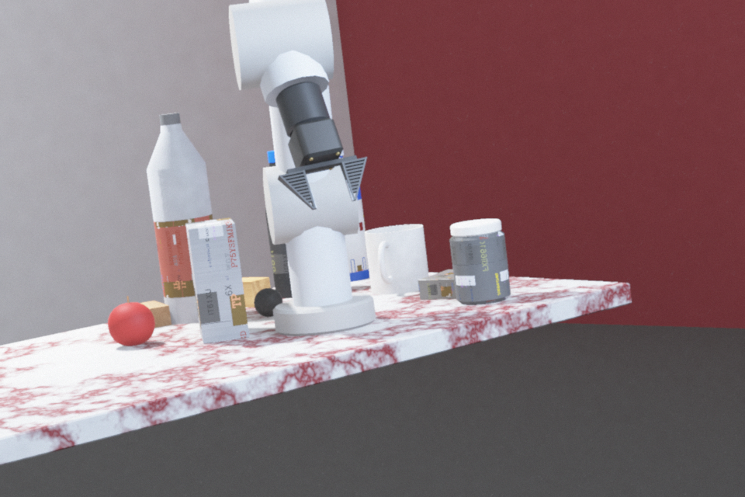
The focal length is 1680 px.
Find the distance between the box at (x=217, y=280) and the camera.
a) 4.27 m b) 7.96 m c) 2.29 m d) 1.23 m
c)
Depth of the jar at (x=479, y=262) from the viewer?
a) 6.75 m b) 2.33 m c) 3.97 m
b)
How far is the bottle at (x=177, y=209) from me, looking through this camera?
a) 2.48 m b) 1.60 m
a)
